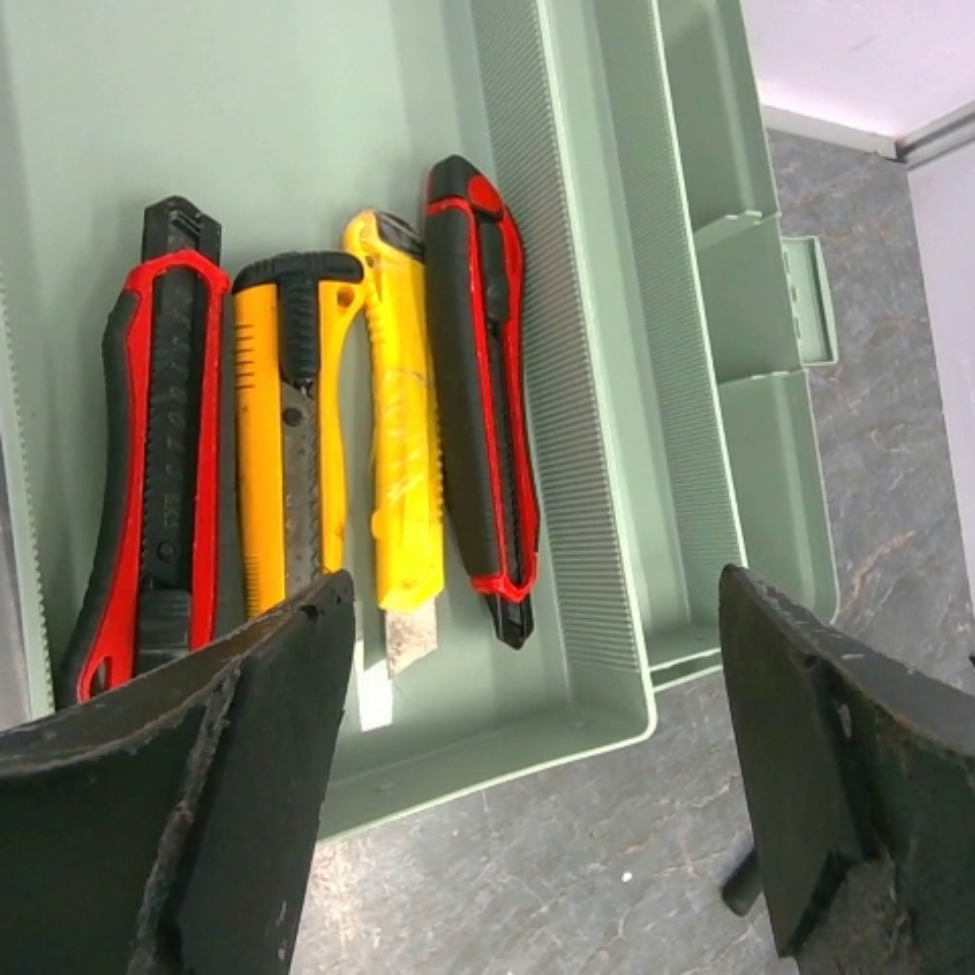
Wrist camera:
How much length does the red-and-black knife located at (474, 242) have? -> 0.153 meters
